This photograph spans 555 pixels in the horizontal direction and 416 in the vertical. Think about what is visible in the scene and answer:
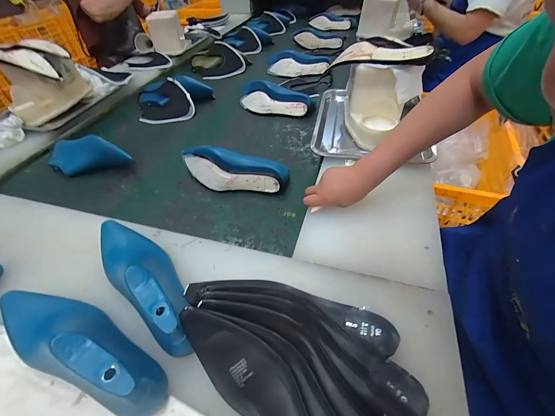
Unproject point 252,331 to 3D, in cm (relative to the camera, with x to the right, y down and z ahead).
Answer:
(-3.0, 14.9, 31.9)

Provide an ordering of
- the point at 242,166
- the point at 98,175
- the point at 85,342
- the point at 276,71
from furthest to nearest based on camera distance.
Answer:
the point at 276,71 > the point at 98,175 > the point at 242,166 > the point at 85,342

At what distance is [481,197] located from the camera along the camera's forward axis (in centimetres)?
71.7

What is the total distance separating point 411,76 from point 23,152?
1.130 meters

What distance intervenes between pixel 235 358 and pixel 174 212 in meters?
0.402

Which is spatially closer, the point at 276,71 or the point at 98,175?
the point at 98,175

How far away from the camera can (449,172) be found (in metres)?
1.013

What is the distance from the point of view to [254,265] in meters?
0.459

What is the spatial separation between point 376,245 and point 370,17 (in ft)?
4.327

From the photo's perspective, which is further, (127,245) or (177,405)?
(127,245)

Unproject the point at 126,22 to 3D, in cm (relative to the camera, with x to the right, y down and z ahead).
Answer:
(-87.0, -106.6, 152.7)

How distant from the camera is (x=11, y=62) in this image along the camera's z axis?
807 mm

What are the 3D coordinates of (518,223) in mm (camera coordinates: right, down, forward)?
(249, 16, 274)

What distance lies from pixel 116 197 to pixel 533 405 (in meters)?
0.831

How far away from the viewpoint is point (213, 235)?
56.8 cm

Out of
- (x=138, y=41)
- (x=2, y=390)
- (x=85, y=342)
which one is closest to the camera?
(x=85, y=342)

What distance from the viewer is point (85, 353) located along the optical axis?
0.280 m

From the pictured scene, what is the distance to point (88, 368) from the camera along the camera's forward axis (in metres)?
0.273

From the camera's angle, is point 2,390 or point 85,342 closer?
point 85,342

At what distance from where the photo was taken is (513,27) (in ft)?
3.121

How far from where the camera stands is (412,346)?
0.361 m

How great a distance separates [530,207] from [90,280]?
2.056 feet

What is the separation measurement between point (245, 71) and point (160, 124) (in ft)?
1.807
